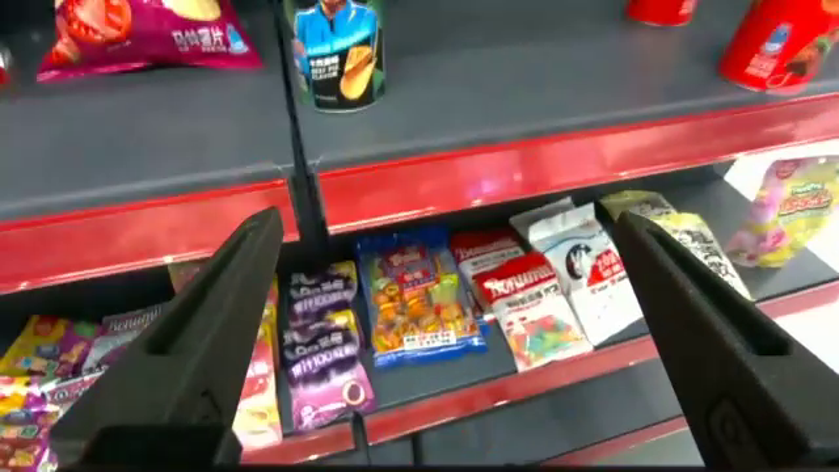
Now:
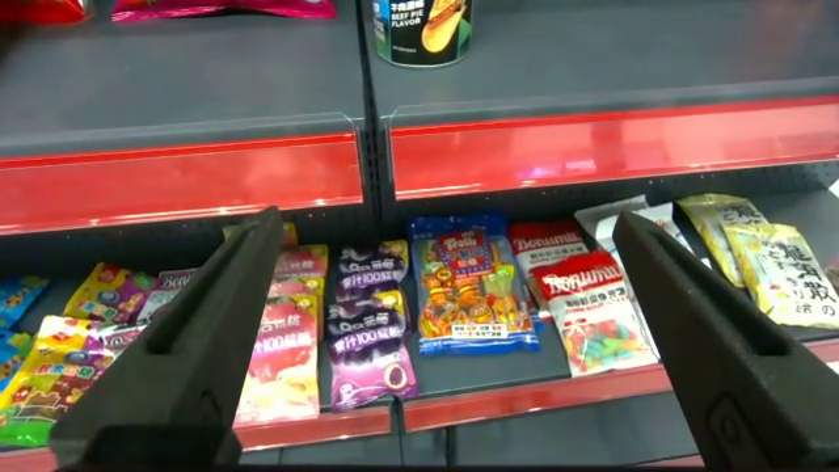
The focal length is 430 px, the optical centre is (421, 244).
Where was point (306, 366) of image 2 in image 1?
[265, 394]
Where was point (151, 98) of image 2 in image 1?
[88, 160]
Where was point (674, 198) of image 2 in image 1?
[595, 197]
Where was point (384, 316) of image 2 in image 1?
[338, 336]
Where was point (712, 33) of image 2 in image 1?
[590, 65]
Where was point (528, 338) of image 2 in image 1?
[476, 341]
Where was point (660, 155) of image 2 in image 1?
[552, 175]
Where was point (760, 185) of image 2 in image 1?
[667, 179]
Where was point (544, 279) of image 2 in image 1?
[485, 284]
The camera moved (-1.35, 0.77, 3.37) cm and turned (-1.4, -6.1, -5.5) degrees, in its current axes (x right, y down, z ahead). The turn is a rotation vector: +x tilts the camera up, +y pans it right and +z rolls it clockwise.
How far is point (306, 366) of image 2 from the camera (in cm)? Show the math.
In image 1: (265, 394)
Lens distortion: small
Corrected for the turn = (265, 394) rotated by (1.4, 6.1, 5.5) degrees = (304, 365)
Disparity in x = 304 − 306 = -2 px, too small to triangulate
Depth by eye ≈ 55.6 cm
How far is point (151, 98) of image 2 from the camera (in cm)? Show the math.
In image 1: (88, 160)
Lens distortion: small
Corrected for the turn = (88, 160) rotated by (1.4, 6.1, 5.5) degrees = (163, 128)
Disparity in y = 128 − 98 = 30 px
Pixels from centre = 128 − 244 = -116 px
Depth = (focal length × move down − pixels from centre × move ahead) ÷ disparity = (430 × 0.77 − (-116) × 3.37) ÷ 30 = (331.1 − (-390.92)) ÷ 30 = 722.02 ÷ 30 = 24.1 cm
